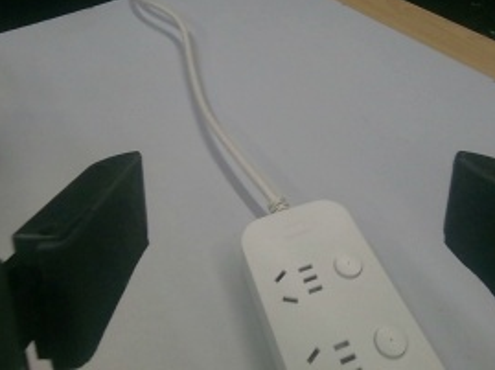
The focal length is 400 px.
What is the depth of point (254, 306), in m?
0.232
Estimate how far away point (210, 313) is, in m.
0.229
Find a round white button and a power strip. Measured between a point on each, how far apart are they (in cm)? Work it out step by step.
Round white button: pixel (391, 337), depth ≈ 18.6 cm
Power strip: pixel (335, 319), depth ≈ 19.4 cm
Gap across the image ≈ 2.5 cm
Depth gap = 19.4 − 18.6 = 0.8 cm
Distance = √(gap across the image² + depth gap²) = √(2.5² + 0.8²) = 2.6 cm
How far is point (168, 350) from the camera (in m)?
0.216
